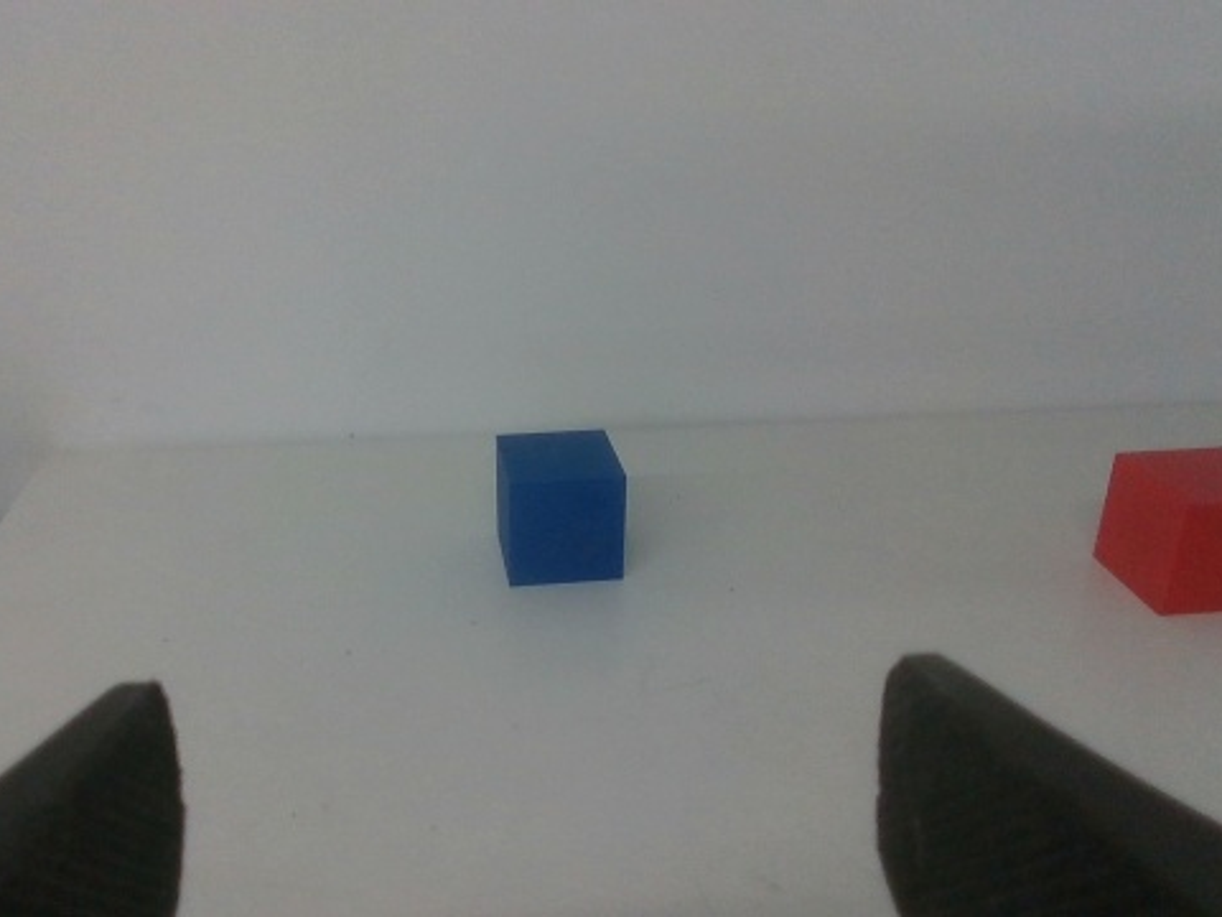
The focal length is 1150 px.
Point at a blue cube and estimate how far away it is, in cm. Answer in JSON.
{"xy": [561, 475], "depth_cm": 48.7}
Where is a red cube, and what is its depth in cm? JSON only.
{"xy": [1200, 513], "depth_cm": 45.0}
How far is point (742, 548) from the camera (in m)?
0.533
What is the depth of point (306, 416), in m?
0.655
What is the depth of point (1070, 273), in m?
0.638
